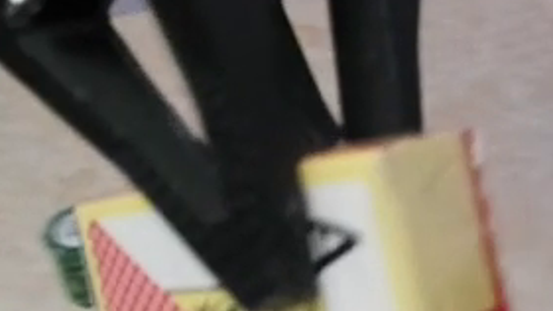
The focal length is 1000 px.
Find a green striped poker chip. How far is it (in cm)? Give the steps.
Location: (61, 239)
Endpoints: (55, 215), (83, 305)
Size in the image = sqrt((83 - 55)^2 + (305 - 215)^2) = 94 px
Actual size ≈ 4.7 cm
Depth = focal length * actual size / size in the image = 1000 * 4.7 / 94 = 50.0 cm
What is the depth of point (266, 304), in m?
0.145
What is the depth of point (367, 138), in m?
0.157
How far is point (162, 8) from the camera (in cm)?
13.4
